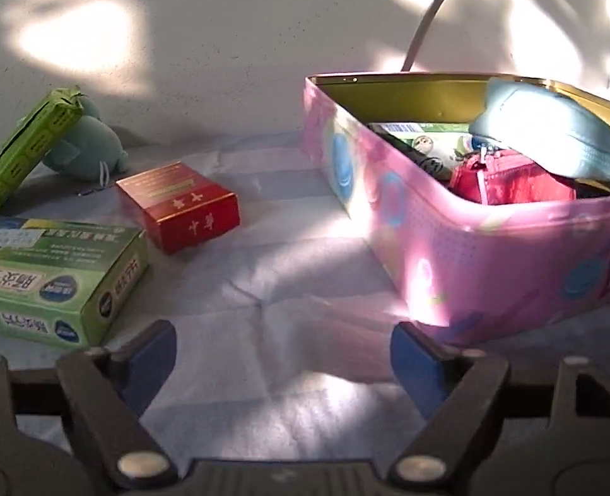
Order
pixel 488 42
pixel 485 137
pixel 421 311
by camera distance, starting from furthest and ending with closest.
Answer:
pixel 488 42 > pixel 485 137 > pixel 421 311

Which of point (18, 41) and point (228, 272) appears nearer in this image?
point (228, 272)

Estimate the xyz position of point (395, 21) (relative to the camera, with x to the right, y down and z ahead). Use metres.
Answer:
(0.103, -0.247, 0.470)

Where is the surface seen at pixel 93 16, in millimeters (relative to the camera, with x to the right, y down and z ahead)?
(-210, -229, 395)

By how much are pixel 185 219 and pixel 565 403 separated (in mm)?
239

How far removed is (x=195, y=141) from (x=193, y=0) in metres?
0.147

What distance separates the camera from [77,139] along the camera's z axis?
13.60 inches

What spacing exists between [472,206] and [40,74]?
0.442 meters

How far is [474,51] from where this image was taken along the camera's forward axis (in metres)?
0.507

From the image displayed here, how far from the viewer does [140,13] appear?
0.406 metres

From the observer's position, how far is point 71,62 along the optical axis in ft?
1.357

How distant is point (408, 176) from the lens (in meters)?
0.216

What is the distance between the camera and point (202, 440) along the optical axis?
0.542ft

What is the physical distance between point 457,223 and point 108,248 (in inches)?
6.77

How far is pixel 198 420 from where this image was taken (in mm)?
173

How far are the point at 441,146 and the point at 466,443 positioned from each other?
315mm

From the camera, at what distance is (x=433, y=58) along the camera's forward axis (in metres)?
0.502

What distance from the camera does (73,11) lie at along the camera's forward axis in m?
0.386

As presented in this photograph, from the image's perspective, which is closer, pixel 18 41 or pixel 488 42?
pixel 18 41

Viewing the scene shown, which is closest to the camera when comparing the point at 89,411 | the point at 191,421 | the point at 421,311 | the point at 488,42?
the point at 89,411

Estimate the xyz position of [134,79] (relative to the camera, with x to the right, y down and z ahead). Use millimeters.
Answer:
(-175, -173, 440)

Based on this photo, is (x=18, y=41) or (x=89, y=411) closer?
(x=89, y=411)

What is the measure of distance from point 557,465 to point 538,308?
6.59 inches
